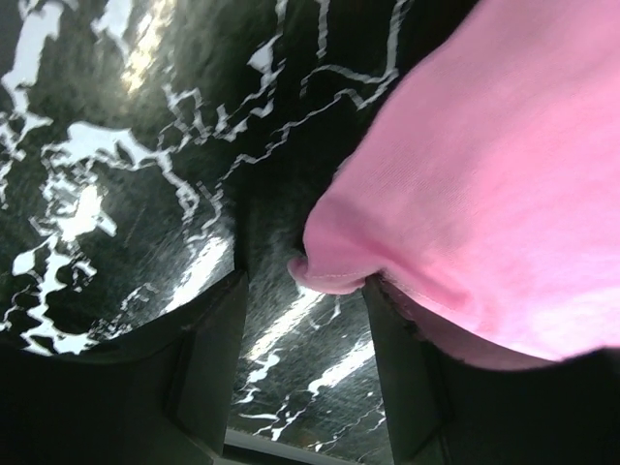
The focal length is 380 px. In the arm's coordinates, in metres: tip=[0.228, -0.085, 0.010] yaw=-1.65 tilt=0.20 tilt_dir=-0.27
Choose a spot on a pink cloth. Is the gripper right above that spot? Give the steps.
Pink cloth: pixel (477, 196)
Spot straight below the gripper: (306, 282)
Offset right in the picture ≈ 0.057 m
Offset up in the picture ≈ 0.041 m
Picture right, in the arm's axes = (cos(yaw), sin(yaw)) = (cos(-1.65), sin(-1.65)) = (-0.079, -0.997)
Picture up, in the arm's axes = (-sin(yaw), cos(yaw)) = (0.997, -0.079)
Move = offset right · picture right + offset up · picture up = 0.057 · (-0.079, -0.997) + 0.041 · (0.997, -0.079) = (0.036, -0.060) m
Target = tip + move = (0.228, -0.085) + (0.036, -0.060) = (0.264, -0.145) m
Length of the move = √(0.036² + (-0.060)²) = 0.070 m
Lined up (within 0.02 m)? 0.070 ≥ 0.02, so no
